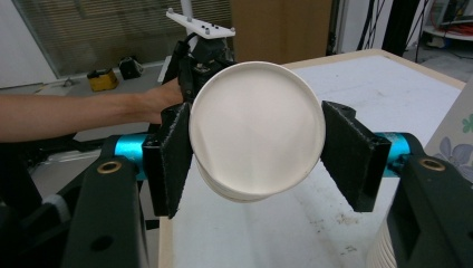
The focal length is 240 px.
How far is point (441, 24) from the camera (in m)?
2.359
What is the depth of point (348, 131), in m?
0.087
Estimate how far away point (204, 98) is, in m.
0.104
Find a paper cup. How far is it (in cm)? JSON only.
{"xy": [257, 125], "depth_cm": 10.4}
